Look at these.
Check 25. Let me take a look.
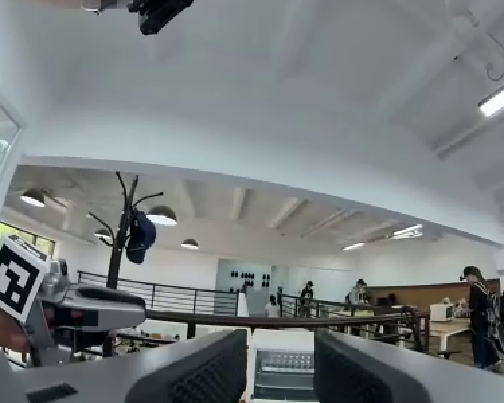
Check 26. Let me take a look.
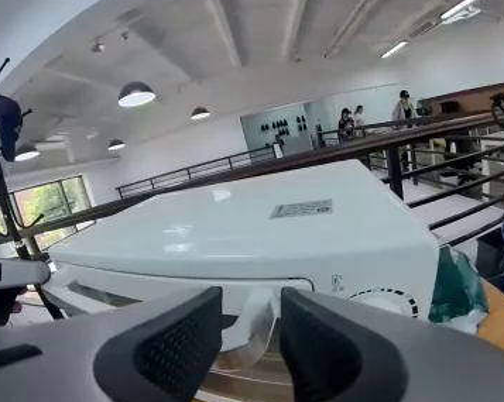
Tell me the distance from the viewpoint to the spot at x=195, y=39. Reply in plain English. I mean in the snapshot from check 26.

From the lens, the spot at x=195, y=39 is about 3.63 meters away.

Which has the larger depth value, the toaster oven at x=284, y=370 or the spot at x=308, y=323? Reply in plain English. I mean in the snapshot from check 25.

Between the spot at x=308, y=323 and the toaster oven at x=284, y=370, the one that lies farther from the camera is the spot at x=308, y=323.

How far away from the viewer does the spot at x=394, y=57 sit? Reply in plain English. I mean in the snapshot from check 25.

Looking through the camera, the spot at x=394, y=57 is about 1.77 meters away.

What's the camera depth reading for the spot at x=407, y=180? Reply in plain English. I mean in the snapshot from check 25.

The photo places the spot at x=407, y=180 at a depth of 2.18 meters.

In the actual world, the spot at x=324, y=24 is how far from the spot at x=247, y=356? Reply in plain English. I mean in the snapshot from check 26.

Between the spot at x=324, y=24 and the spot at x=247, y=356, the distance is 5.55 meters.

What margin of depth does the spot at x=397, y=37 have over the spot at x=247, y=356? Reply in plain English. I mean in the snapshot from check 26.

How much farther the spot at x=397, y=37 is than the spot at x=247, y=356 from the camera: 3.55 meters.

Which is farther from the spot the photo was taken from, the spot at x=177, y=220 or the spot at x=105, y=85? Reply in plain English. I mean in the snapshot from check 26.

Comparing the spot at x=177, y=220 with the spot at x=105, y=85, the object at greater depth is the spot at x=105, y=85.

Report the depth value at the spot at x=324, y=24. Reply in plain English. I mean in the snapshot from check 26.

The distance between the lens and the spot at x=324, y=24 is 3.68 meters.

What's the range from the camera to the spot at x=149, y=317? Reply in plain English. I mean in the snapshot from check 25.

The scene depth at the spot at x=149, y=317 is 1.31 meters.

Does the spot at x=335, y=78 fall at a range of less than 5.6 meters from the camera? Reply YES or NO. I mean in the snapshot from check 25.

YES

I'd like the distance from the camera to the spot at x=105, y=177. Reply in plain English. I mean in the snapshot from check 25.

The z-distance from the camera to the spot at x=105, y=177 is 4.74 meters.

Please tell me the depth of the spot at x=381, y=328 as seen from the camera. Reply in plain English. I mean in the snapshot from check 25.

The z-distance from the camera to the spot at x=381, y=328 is 2.70 meters.

